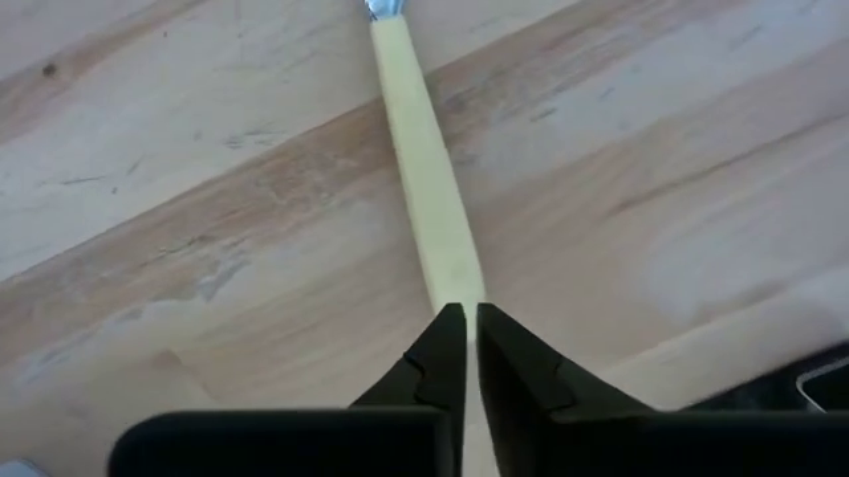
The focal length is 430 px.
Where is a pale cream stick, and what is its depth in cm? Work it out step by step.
Pixel: (431, 192)
Opposite edges: (419, 250), (473, 238)
Size in the image = sqrt((473 - 419)^2 + (250 - 238)^2) = 55 px
Real size ≈ 1.8 cm
Depth = focal length * real size / size in the image = 430 * 1.8 / 55 = 14.1 cm
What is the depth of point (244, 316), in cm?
15.6
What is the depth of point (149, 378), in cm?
16.2
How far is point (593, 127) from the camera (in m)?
0.14
